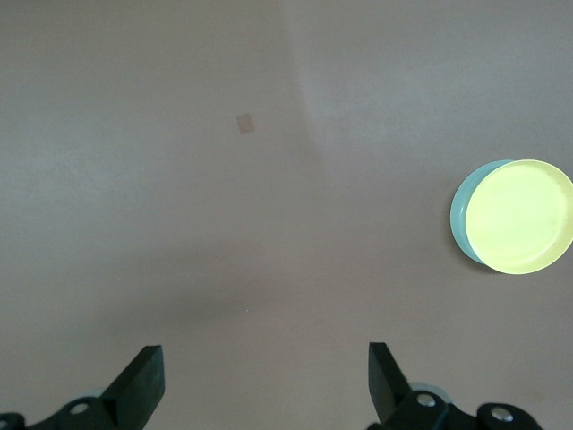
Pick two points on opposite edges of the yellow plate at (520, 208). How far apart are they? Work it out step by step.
True span ≈ 18.7 cm
Opposite edges: (519, 160), (519, 273)
Apparent span = 273 - 160 = 113 px
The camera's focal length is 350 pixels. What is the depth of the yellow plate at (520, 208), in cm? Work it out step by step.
Depth = focal length × true span / apparent span = 350 × 18.7 / 113 = 57.9 cm
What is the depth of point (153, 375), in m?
0.140
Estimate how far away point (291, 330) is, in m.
0.614
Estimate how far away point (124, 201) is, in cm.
58.2
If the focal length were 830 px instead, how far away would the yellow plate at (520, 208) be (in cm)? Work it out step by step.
Depth = focal length × true span / apparent span = 830 × 18.7 / 113 = 137.4 cm
